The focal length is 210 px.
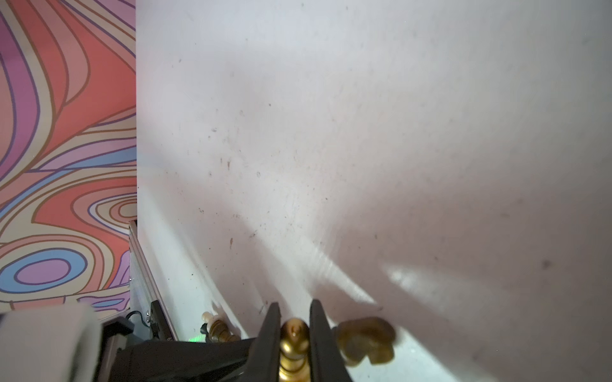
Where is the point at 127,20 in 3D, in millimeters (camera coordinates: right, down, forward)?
(-284, -268, 361)

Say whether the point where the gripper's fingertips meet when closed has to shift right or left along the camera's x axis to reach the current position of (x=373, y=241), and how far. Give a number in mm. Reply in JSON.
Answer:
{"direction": "right", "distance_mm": 35}

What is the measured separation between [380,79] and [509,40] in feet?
0.12

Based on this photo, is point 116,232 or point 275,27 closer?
point 275,27

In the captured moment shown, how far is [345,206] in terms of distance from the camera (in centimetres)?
10.6

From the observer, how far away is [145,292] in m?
0.45

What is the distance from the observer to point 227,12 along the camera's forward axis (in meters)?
0.16

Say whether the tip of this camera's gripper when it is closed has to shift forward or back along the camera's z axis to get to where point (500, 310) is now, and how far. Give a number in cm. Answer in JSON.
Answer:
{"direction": "back", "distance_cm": 2.5}

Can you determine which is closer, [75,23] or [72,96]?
[75,23]

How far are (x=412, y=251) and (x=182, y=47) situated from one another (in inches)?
10.31

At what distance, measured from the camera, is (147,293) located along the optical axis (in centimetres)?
44.1

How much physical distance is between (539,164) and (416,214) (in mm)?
36

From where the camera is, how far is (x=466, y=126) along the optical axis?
70mm

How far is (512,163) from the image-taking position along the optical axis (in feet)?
0.21

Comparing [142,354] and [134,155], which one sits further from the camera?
[134,155]

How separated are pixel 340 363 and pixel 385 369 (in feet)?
0.20

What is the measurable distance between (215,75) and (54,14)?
346 mm

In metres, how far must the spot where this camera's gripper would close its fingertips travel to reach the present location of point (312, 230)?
0.04

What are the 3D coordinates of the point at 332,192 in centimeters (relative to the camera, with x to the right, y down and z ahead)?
(1.9, 0.1, 10.9)

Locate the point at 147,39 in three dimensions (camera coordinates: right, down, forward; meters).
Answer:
(-0.204, -0.194, 0.295)

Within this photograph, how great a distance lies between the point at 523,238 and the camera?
0.213 ft

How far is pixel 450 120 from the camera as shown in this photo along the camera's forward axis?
73mm

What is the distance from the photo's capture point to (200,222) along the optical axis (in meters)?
0.23

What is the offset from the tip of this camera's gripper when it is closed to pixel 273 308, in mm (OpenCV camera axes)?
(-10, -5, -8)

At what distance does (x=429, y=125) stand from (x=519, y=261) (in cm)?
4.8

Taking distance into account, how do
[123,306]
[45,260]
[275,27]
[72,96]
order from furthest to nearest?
1. [123,306]
2. [45,260]
3. [72,96]
4. [275,27]

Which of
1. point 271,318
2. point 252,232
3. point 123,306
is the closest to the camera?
point 271,318
